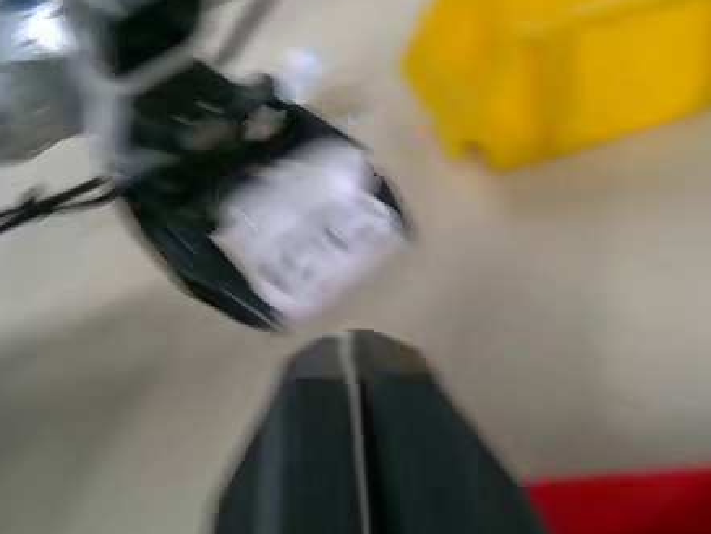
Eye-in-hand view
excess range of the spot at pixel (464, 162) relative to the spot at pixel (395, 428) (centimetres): 31.2
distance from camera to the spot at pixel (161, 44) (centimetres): 21.0
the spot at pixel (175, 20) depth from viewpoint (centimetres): 20.2
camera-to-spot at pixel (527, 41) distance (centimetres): 29.3
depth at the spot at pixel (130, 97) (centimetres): 22.5
